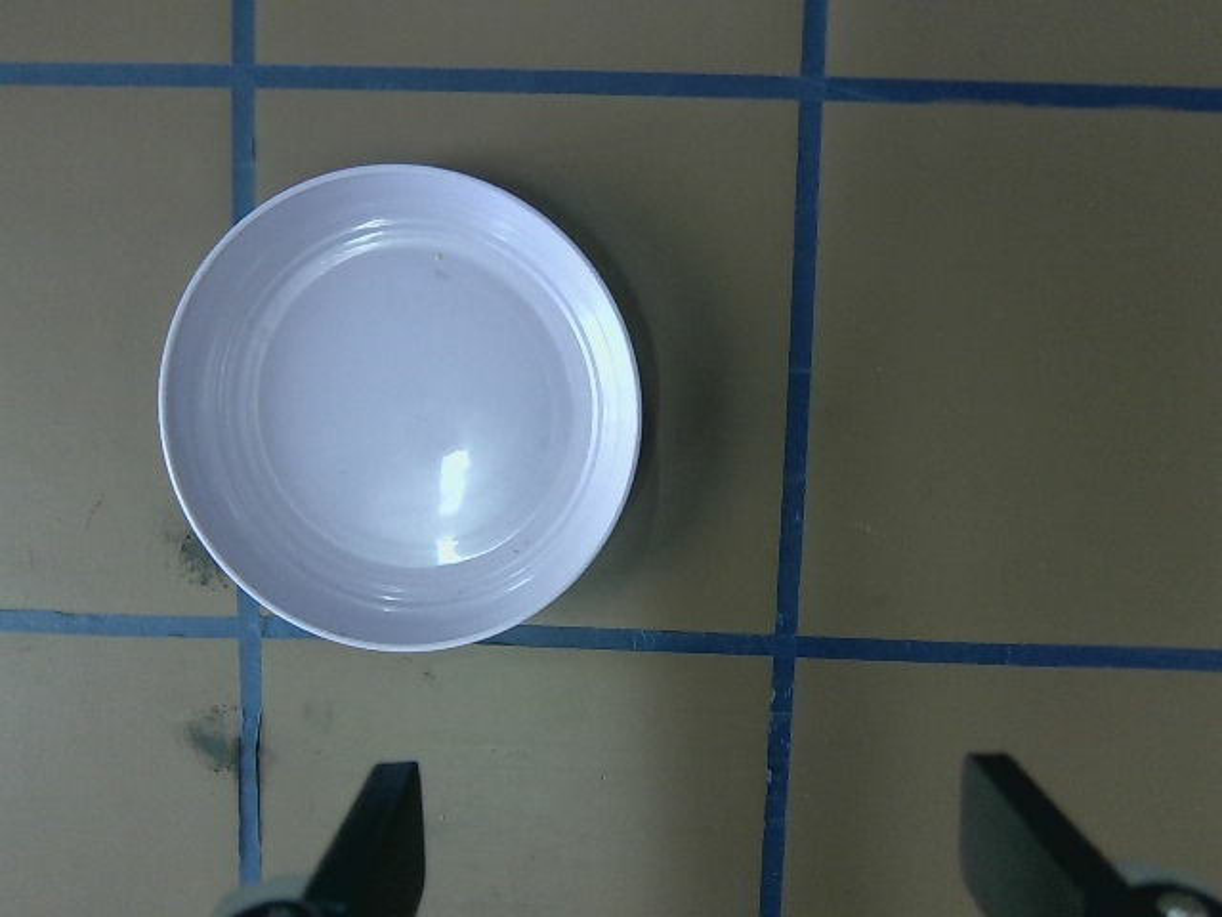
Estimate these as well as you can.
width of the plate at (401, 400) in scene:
20 centimetres
